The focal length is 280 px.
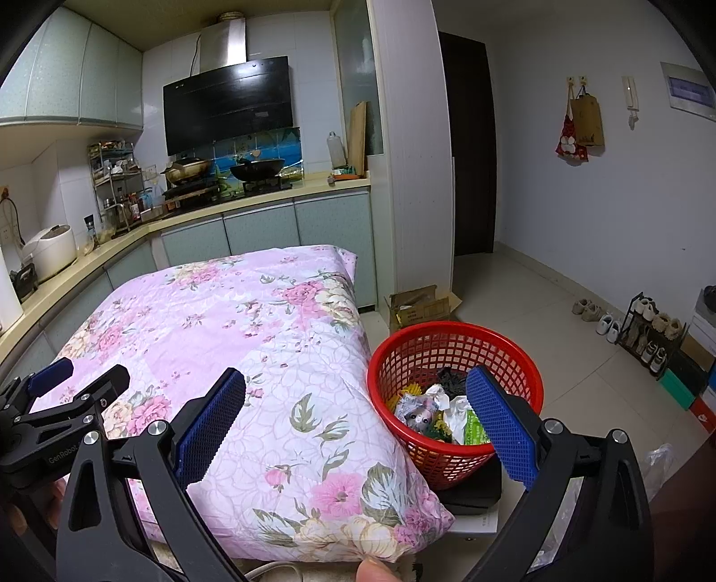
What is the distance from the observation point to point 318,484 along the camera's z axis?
0.575ft

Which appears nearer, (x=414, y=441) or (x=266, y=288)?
(x=414, y=441)

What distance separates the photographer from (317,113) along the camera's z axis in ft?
5.037

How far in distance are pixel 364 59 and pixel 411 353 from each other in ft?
4.284

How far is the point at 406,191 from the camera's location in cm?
109.8

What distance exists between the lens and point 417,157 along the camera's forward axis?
40.88 inches

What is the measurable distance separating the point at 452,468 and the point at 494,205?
97.78 inches

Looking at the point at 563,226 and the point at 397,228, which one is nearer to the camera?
the point at 397,228

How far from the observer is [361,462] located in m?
0.194

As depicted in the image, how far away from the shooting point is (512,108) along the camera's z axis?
5.210ft

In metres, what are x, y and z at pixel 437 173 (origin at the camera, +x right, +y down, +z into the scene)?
(0.357, -0.525, 1.088)

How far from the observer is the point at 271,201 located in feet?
4.065

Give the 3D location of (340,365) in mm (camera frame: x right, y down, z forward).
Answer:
(-17, 79, 295)

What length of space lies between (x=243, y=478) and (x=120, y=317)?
50.3cm

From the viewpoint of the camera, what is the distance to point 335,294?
44.7 cm

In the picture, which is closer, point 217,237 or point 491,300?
point 217,237

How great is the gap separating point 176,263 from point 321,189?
0.851 m
